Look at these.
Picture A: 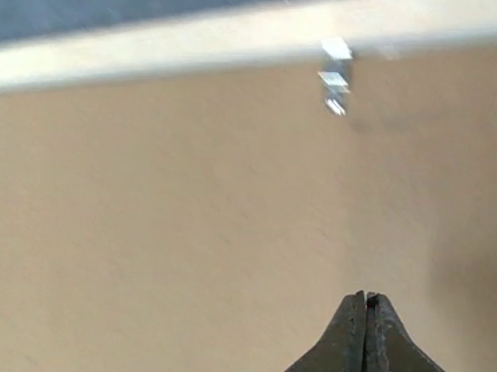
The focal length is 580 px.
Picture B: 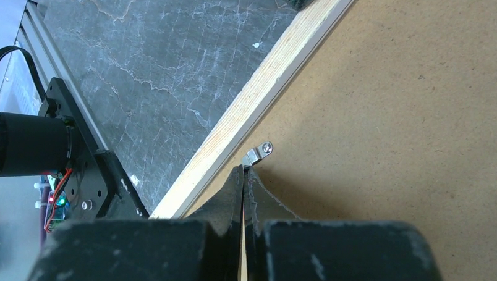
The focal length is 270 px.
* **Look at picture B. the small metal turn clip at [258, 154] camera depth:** 15.1 cm
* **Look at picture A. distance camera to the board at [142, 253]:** 23.5 cm
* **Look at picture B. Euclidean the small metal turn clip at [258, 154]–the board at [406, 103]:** 7.6 cm
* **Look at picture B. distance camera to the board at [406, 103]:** 11.2 cm
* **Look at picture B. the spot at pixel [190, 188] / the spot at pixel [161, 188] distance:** 5.9 cm
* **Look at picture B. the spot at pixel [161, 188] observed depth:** 21.4 cm
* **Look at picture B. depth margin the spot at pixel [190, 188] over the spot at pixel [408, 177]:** 5.7 cm
